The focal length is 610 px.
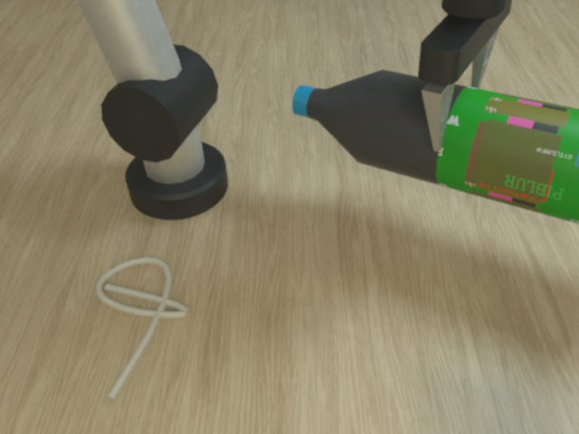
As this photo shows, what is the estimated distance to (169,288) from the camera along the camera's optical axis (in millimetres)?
576

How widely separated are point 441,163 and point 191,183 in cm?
27.0

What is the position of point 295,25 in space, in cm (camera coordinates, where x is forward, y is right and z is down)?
(101.6, 1.0, -31.8)

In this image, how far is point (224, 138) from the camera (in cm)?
77.2

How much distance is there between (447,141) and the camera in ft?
1.625

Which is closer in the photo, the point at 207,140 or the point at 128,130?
the point at 128,130

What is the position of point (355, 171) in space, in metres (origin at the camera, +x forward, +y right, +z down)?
(0.709, 0.077, -0.053)

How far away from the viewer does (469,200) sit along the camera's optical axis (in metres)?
0.662

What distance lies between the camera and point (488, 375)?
49.7cm

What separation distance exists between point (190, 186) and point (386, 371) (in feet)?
0.921

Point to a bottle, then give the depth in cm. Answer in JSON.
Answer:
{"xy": [499, 147], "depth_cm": 47.7}

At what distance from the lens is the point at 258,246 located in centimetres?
62.2

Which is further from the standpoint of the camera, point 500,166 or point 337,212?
point 337,212

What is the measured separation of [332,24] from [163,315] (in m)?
0.642

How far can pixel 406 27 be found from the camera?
99.2 centimetres

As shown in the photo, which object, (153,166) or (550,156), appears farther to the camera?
(153,166)

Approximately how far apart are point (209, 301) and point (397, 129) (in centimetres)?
23.1

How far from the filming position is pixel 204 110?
625 mm
